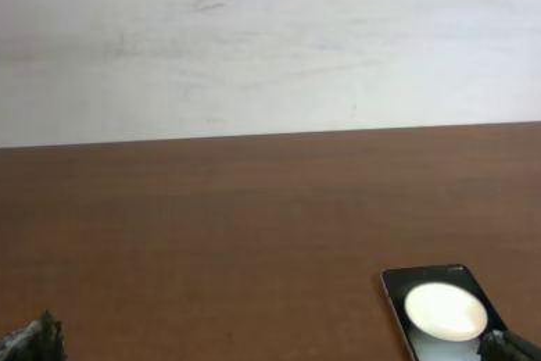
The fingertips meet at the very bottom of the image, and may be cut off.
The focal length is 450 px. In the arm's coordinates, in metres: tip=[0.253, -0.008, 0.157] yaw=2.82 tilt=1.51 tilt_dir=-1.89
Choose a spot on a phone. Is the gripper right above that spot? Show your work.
Phone: pixel (443, 346)
Going straight down, the gripper lands: below the picture
Offset right in the picture ≈ 0.102 m
Offset up in the picture ≈ 0.144 m
Picture right, in the arm's axes = (cos(yaw), sin(yaw)) = (cos(2.82), sin(2.82)) = (-0.949, 0.316)
Picture up, in the arm's axes = (-sin(yaw), cos(yaw)) = (-0.316, -0.949)
Move = offset right × picture right + offset up × picture up = 0.102 × (-0.949, 0.316) + 0.144 × (-0.316, -0.949) = (-0.142, -0.104) m
New position = tip + move = (0.253, -0.008) + (-0.142, -0.104) = (0.111, -0.112) m
Length of the move = √((-0.142)² + (-0.104)²) = 0.176 m
Lined up (within 0.02 m)? 0.176 ≥ 0.02, so no
